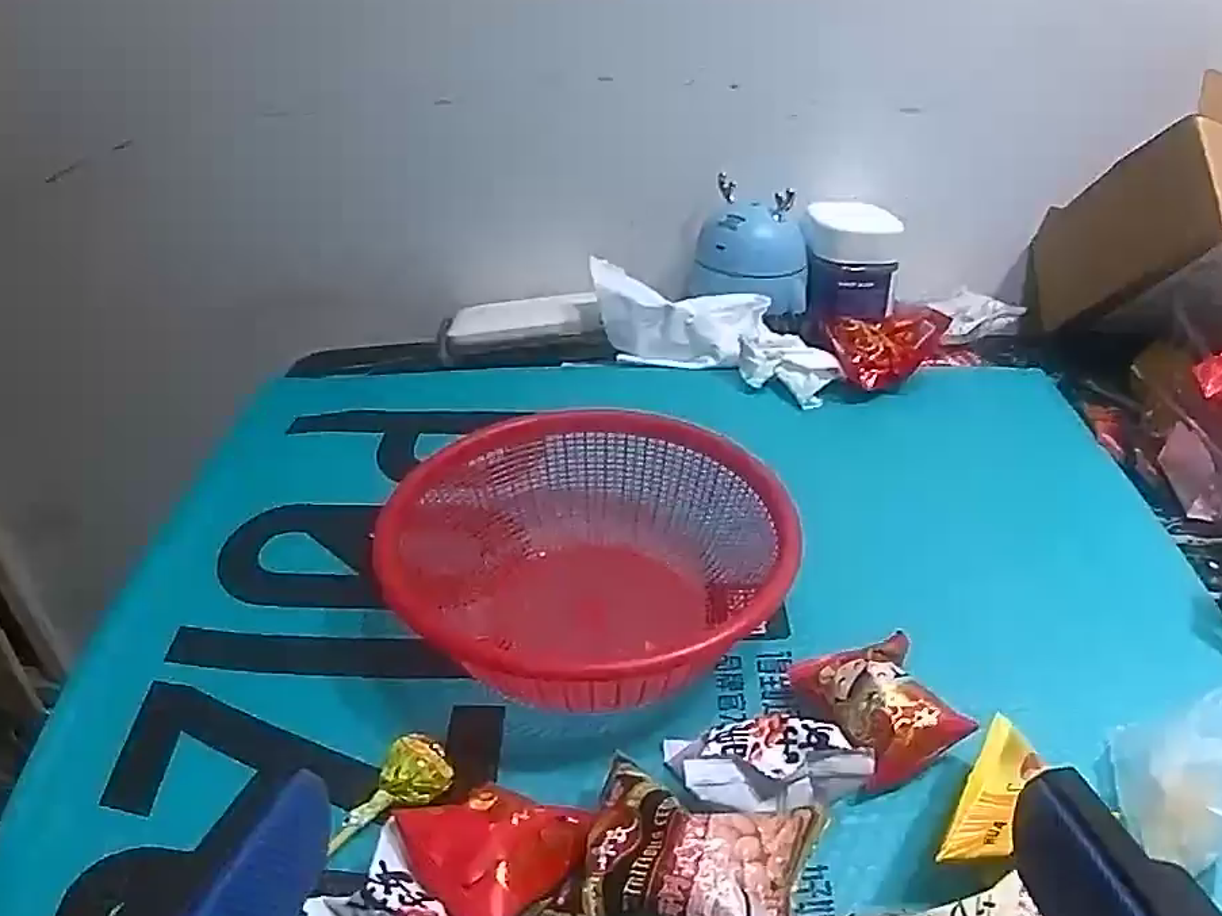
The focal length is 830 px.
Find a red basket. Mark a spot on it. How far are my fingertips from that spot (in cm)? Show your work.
Where the fingertips would meet: at (662, 746), depth ~ 13.1 cm
Red basket: at (587, 558), depth ~ 41.7 cm
Ahead = object depth - fingertip depth = 41.7 - 13.1 = 28.6 cm
Right of the fingertips ~ -3.8 cm
Down from the fingertips ~ -2.1 cm
Total distance = sqrt(ahead**2 + right**2 + down**2) = sqrt(28.6**2 + (-3.8)**2 + (-2.1)**2) = 28.9 cm
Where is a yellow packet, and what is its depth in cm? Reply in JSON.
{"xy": [979, 832], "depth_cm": 25.9}
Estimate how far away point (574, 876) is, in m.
0.251
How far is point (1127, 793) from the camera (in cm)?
28.6
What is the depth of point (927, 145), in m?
0.576
